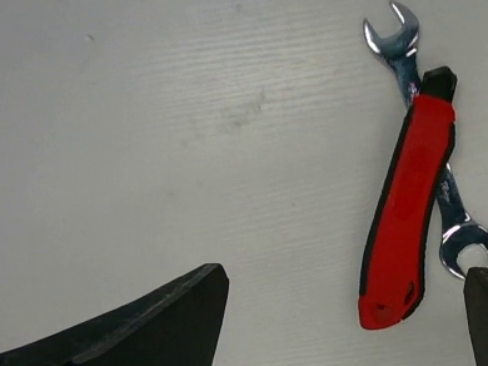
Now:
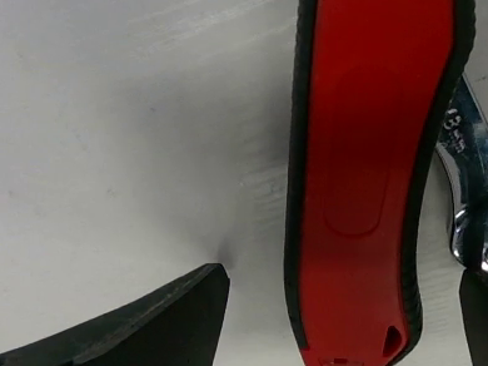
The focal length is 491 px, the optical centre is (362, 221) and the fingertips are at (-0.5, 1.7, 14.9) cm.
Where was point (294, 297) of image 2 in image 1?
[369, 249]
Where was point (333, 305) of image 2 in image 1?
[387, 261]
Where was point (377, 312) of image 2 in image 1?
[405, 270]
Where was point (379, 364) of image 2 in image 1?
[400, 312]
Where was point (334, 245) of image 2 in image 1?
[394, 222]
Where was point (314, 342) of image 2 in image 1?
[369, 289]
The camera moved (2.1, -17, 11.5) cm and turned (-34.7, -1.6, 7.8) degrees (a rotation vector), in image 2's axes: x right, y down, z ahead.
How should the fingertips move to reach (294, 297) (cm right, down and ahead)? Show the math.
In image 1: (369, 249)
Lens distortion: small
Without the rotation = (369, 249) rotated by (34.7, 1.6, -7.8) degrees = (367, -81)
Disparity in y = -81 - 297 = -378 px
Pixels from centre = -81 - 221 = -302 px
Depth = (focal length × move down - pixels from centre × move ahead) / disparity = (491 × (-17) - (-302) × 11.5) / (-378) = (-8347 - (-3473)) / (-378) = -4874 / (-378) = 12.9 cm
Right of the camera = (x - centre x) × depth / focal length = (294 - 362) × 12.9 / 491 = -1.8 cm
Down from the camera = (y - centre y) × depth / focal length = (297 - 221) × 12.9 / 491 = 2.0 cm
Offset = (right, down, depth) - fingertips = (-1.8, 2.0, 12.9) - (-0.5, 1.7, 14.9) = (-1.3, 0.3, -2.0) cm
Is that point where the fingertips would close? maybe
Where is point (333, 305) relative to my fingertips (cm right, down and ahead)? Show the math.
In image 1: (387, 261)
Lens distortion: small
Without the rotation = (387, 261) rotated by (34.7, 1.6, -7.8) degrees = (389, -68)
Disparity in y = -68 - 305 = -373 px
Pixels from centre = -68 - 221 = -289 px
Depth = (focal length × move down - pixels from centre × move ahead) / disparity = (491 × (-17) - (-289) × 11.5) / (-373) = (-8347 - (-3323.5)) / (-373) = -5023.5 / (-373) = 13.5 cm
Right of the camera = (x - centre x) × depth / focal length = (333 - 362) × 13.5 / 491 = -0.8 cm
Down from the camera = (y - centre y) × depth / focal length = (305 - 221) × 13.5 / 491 = 2.3 cm
Offset = (right, down, depth) - fingertips = (-0.8, 2.3, 13.5) - (-0.5, 1.7, 14.9) = (-0.3, 0.6, -1.4) cm
Is that point where the fingertips would close? yes
